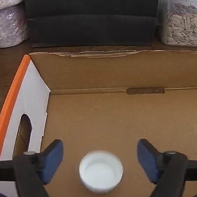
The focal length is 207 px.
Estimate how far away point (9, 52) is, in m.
0.40
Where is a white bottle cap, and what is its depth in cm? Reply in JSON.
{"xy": [101, 171], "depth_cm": 19.1}
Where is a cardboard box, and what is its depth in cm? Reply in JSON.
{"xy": [145, 112], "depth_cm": 27.0}
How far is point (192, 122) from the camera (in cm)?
25.5
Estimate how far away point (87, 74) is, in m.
0.28
